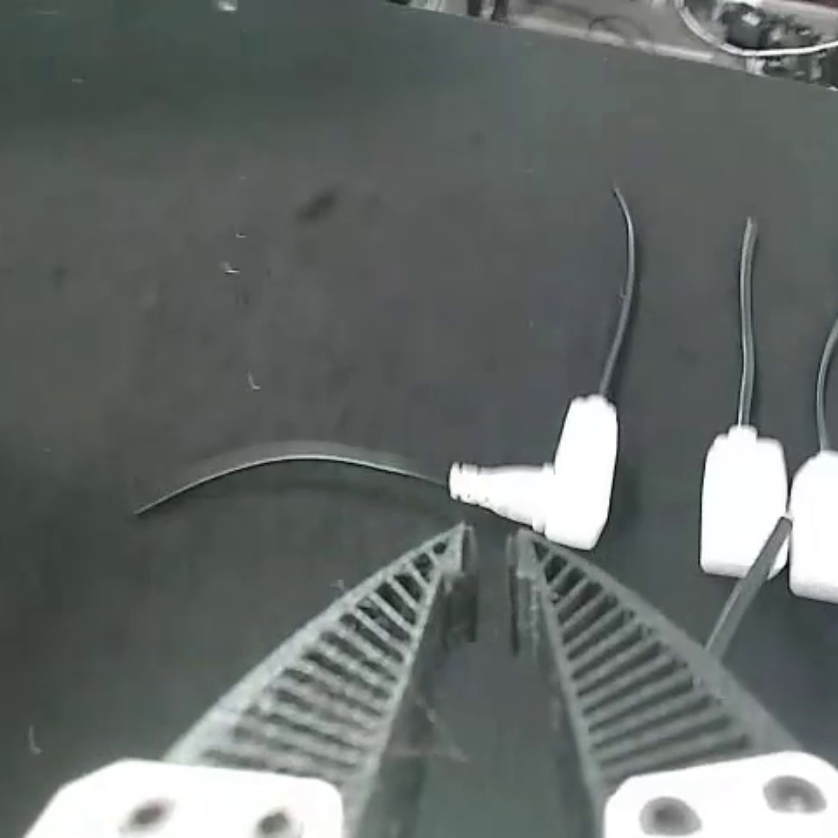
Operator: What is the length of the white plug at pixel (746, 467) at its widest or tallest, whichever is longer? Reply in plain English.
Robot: close to 62 mm
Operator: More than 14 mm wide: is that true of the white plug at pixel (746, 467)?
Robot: Yes.
